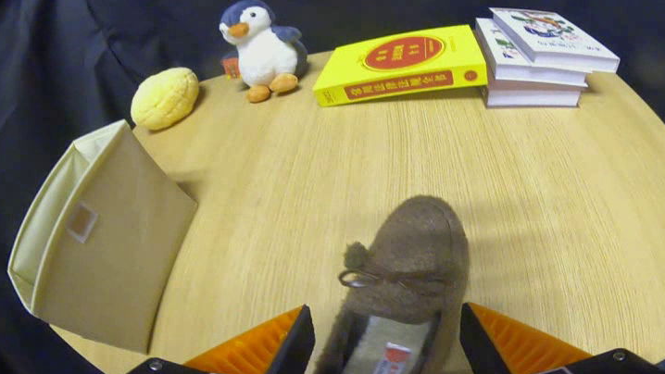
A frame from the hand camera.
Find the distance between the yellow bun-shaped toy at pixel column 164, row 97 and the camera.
54.2 cm.
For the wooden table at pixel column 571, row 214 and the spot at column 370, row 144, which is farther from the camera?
The spot at column 370, row 144.
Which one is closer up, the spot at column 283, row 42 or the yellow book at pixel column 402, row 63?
The yellow book at pixel column 402, row 63.
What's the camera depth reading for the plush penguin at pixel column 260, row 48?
48.8 cm.
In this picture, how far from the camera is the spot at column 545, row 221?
24.4 cm.
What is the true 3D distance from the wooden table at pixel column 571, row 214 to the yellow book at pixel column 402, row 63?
32.7 cm.
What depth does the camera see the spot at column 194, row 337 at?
27.9 cm.
